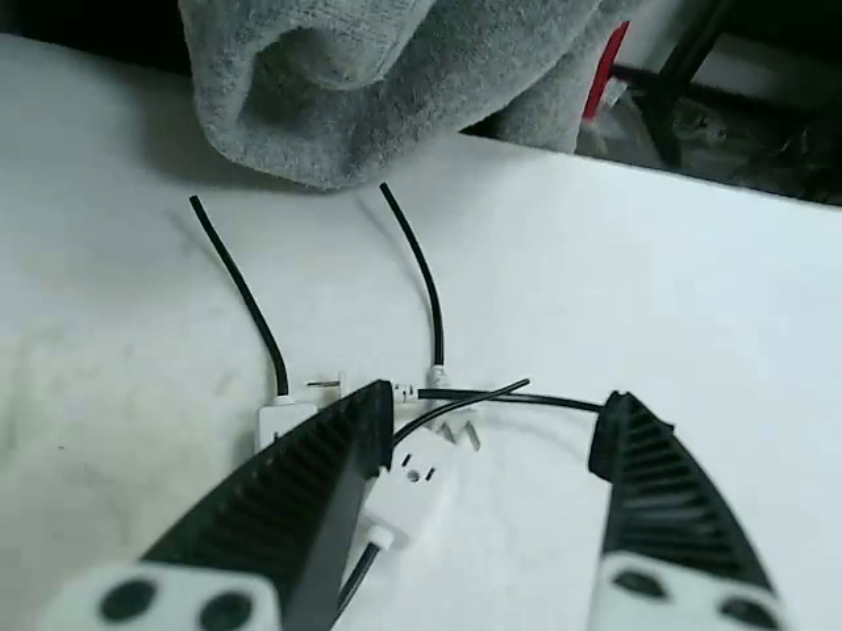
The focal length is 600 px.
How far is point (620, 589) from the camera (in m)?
0.07
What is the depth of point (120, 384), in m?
0.28
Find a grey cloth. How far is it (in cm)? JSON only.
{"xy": [294, 121], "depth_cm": 32.1}
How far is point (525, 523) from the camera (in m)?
0.28
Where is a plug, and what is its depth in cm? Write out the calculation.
Pixel: (404, 496)
Opposite edges: (379, 537), (441, 437)
Apparent span = √((441 - 379)² + (537 - 437)²) = 118 px
True span ≈ 5.0 cm
Distance from the camera = focal length × true span / apparent span = 600 × 5.0 / 118 = 25.4 cm
